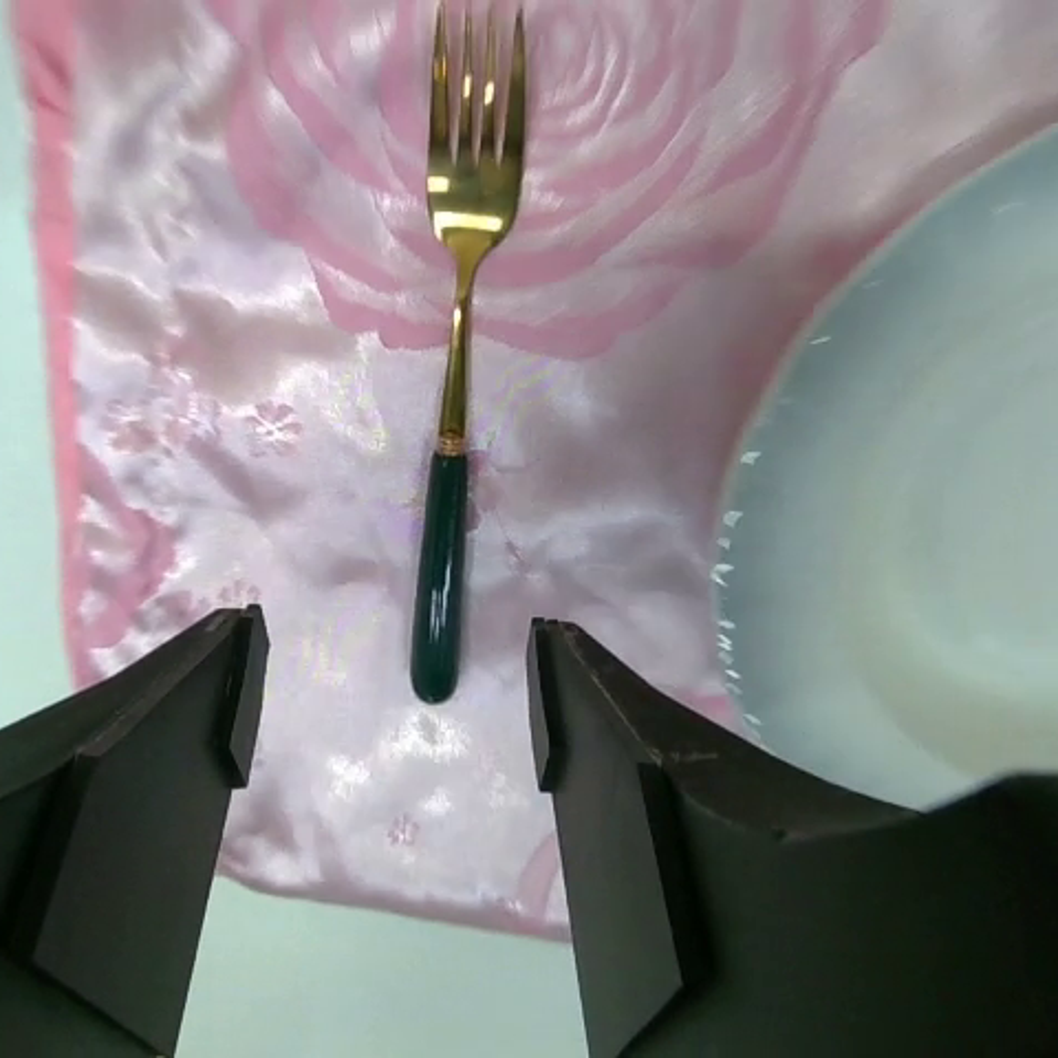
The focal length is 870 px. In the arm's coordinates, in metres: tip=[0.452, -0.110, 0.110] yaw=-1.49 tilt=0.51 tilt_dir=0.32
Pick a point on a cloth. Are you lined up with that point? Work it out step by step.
Cloth: pixel (245, 274)
Going straight down, the gripper lands at: (454, 460)
Offset right in the picture ≈ -0.057 m
Offset up in the picture ≈ 0.049 m
Picture right, in the arm's axes = (cos(yaw), sin(yaw)) = (cos(-1.49), sin(-1.49)) = (0.081, -0.997)
Picture up, in the arm's axes = (-sin(yaw), cos(yaw)) = (0.997, 0.081)
Move = offset right × picture right + offset up × picture up = -0.057 × (0.081, -0.997) + 0.049 × (0.997, 0.081) = (0.044, 0.061) m
Goal = tip + move = (0.452, -0.110) + (0.044, 0.061) = (0.496, -0.049) m
Distance to move = √(0.044² + 0.061²) = 0.075 m
Lined up (within 0.02 m)? 0.075 ≥ 0.02, so no
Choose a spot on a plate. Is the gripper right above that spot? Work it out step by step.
Plate: pixel (922, 574)
Going straight down, the gripper lands at: (454, 460)
Offset right in the picture ≈ 0.132 m
Offset up in the picture ≈ -0.027 m
Picture right, in the arm's axes = (cos(yaw), sin(yaw)) = (cos(-1.49), sin(-1.49)) = (0.081, -0.997)
Picture up, in the arm's axes = (-sin(yaw), cos(yaw)) = (0.997, 0.081)
Move = offset right × picture right + offset up × picture up = 0.132 × (0.081, -0.997) + (-0.027) × (0.997, 0.081) = (-0.016, -0.134) m
Goal = tip + move = (0.452, -0.110) + (-0.016, -0.134) = (0.436, -0.244) m
Distance to move = √((-0.016)² + (-0.134)²) = 0.135 m
Lined up (within 0.02 m)? 0.135 ≥ 0.02, so no
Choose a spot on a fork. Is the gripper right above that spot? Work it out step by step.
Fork: pixel (477, 137)
Going straight down, the gripper lands at: (454, 460)
Offset right in the picture ≈ 0.005 m
Offset up in the picture ≈ 0.083 m
Picture right, in the arm's axes = (cos(yaw), sin(yaw)) = (cos(-1.49), sin(-1.49)) = (0.081, -0.997)
Picture up, in the arm's axes = (-sin(yaw), cos(yaw)) = (0.997, 0.081)
Move = offset right × picture right + offset up × picture up = 0.005 × (0.081, -0.997) + 0.083 × (0.997, 0.081) = (0.083, 0.002) m
Goal = tip + move = (0.452, -0.110) + (0.083, 0.002) = (0.535, -0.108) m
Distance to move = √(0.083² + 0.002²) = 0.083 m
Lined up (within 0.02 m)? 0.083 ≥ 0.02, so no
